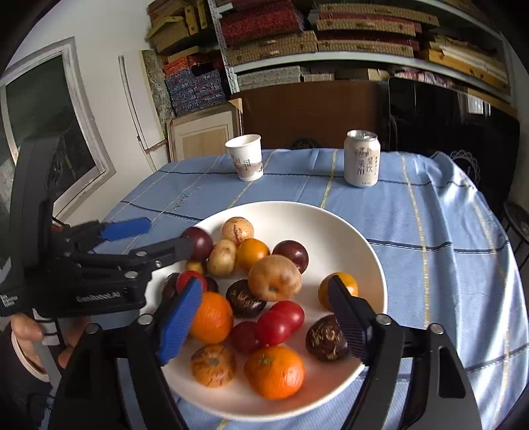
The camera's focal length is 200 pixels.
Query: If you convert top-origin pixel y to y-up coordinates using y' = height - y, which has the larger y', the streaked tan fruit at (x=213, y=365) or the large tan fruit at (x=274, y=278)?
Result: the large tan fruit
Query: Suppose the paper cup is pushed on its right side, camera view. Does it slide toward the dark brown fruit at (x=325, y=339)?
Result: no
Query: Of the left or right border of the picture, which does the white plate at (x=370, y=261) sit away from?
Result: left
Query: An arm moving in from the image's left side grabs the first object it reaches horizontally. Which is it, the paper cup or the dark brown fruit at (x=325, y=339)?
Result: the paper cup
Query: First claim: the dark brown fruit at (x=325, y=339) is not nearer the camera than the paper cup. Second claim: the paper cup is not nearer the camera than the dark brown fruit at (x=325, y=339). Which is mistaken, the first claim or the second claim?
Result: the first claim
